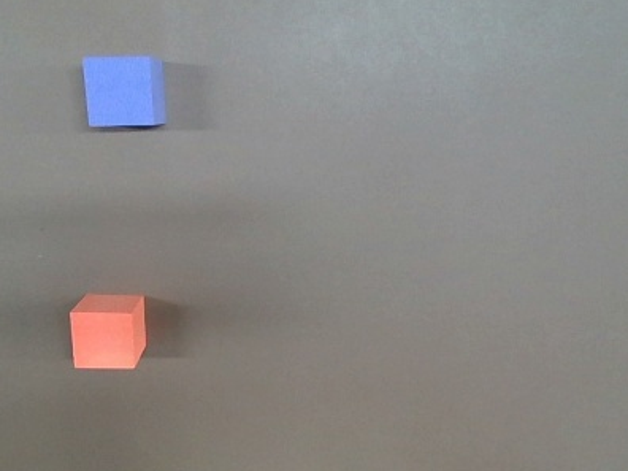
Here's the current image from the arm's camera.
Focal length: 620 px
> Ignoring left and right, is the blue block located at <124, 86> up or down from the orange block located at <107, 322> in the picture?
up
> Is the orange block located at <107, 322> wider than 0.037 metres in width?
yes
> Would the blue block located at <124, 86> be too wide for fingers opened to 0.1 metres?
no
